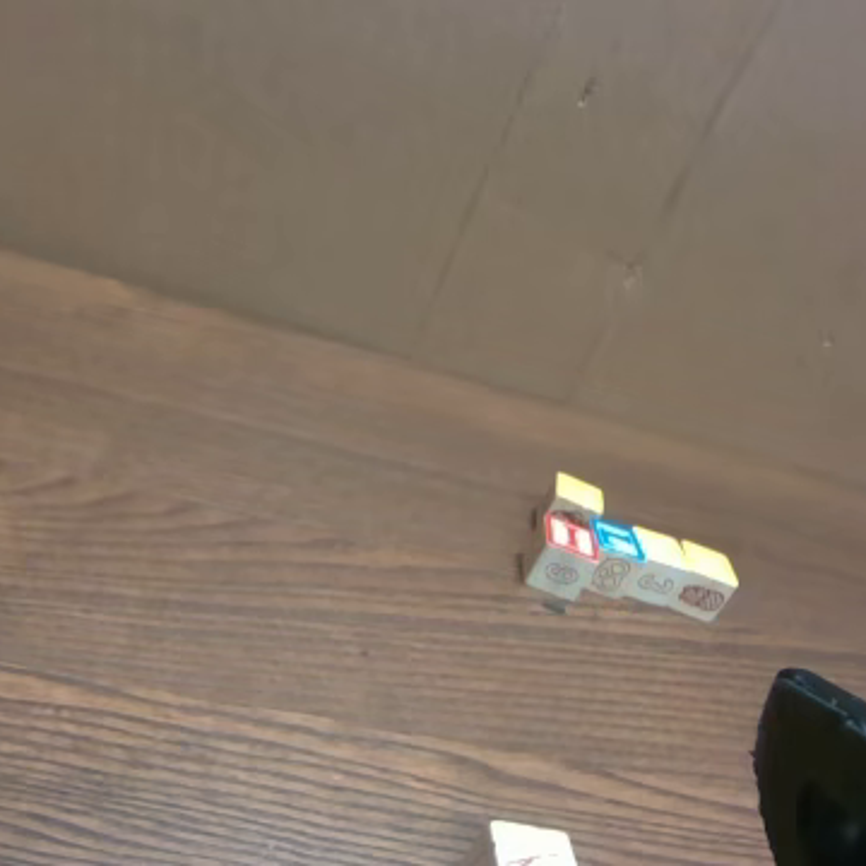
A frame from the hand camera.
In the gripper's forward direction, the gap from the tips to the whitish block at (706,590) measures 29 cm.
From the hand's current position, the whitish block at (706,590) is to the right.
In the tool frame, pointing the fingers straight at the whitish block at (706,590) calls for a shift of 21 cm to the right and 21 cm down.
